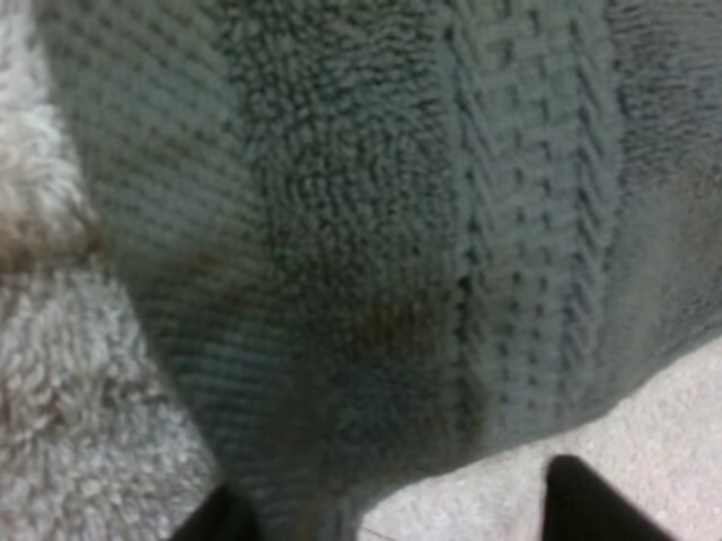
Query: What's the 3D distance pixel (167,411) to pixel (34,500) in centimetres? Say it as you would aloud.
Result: Two centimetres.
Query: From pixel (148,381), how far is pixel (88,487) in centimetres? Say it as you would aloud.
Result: Two centimetres.
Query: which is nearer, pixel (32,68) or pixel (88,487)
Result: Pixel (32,68).
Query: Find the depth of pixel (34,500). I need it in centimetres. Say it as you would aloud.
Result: Nine centimetres.
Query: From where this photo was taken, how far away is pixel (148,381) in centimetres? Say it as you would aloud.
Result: Nine centimetres.
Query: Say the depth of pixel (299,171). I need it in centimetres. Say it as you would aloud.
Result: Nine centimetres.
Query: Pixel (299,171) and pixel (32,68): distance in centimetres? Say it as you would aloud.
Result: Three centimetres.
